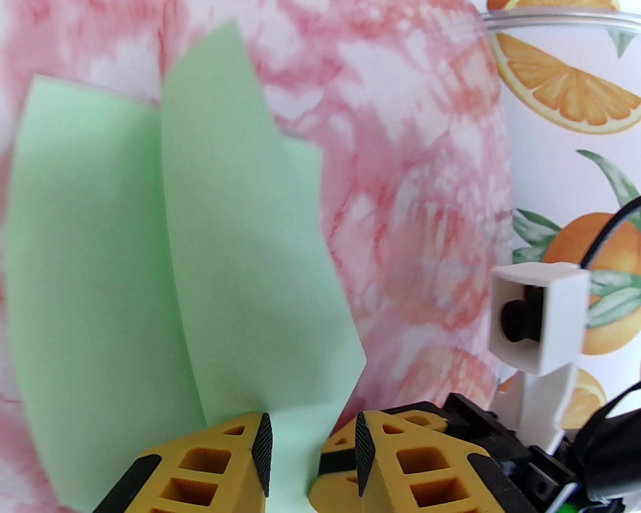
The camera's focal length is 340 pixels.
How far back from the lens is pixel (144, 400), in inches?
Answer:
3.0 in
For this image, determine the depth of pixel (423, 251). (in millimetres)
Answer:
196 mm
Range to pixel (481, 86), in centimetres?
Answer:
32.6 cm
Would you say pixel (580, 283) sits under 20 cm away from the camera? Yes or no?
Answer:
Yes
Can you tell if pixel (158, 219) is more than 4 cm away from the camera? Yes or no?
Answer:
Yes
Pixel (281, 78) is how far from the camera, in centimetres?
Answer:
10.5 cm
